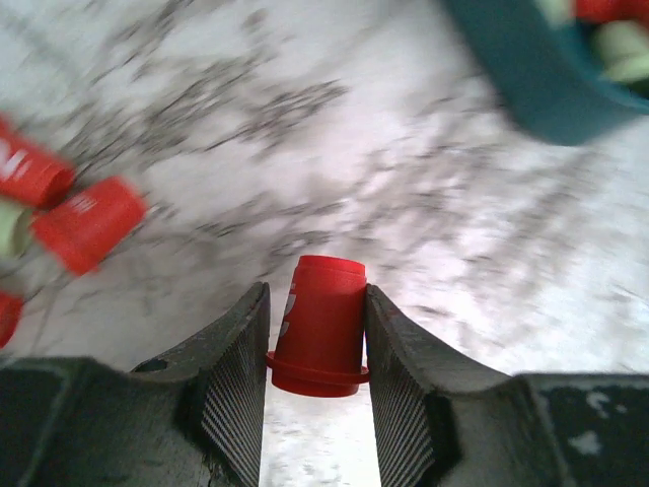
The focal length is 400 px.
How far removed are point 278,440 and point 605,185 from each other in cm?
24.8

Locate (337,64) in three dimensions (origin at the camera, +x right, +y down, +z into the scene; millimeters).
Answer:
(8, -109, 239)

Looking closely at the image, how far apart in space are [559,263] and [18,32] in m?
0.330

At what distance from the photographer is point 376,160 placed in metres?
0.229

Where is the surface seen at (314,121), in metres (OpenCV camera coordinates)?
(-0.005, -0.071, 0.229)

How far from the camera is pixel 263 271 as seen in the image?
8.12 inches

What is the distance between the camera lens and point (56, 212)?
169mm

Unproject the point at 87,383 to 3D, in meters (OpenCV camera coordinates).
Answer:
(-0.022, 0.013, 0.037)

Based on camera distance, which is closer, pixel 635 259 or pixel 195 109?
pixel 195 109

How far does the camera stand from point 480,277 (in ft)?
0.733

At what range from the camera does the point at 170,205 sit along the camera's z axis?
0.677 ft

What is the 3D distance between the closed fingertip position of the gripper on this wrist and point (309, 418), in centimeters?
8.1

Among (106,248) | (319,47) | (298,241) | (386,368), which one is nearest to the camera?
(386,368)

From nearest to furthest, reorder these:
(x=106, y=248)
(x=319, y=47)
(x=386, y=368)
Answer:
1. (x=386, y=368)
2. (x=106, y=248)
3. (x=319, y=47)

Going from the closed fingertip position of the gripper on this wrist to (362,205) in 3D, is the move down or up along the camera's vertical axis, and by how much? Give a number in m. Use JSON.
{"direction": "up", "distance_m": 0.040}

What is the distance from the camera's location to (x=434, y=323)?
21.4 cm

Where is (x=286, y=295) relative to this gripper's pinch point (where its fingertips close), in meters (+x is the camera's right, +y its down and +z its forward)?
(-0.013, 0.008, 0.056)

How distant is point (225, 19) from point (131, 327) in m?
0.182

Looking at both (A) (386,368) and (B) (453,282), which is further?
(B) (453,282)

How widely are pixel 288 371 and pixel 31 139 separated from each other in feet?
0.613

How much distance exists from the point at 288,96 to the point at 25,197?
14.1 cm

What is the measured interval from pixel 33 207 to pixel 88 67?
0.285 feet

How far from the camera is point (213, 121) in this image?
22.0 cm

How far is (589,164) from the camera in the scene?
0.251m

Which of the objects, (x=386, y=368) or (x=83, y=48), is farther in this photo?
(x=83, y=48)

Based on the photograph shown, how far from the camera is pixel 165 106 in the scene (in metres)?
0.217

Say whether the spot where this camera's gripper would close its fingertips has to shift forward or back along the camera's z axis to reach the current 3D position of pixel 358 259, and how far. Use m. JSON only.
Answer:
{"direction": "forward", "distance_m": 0.065}
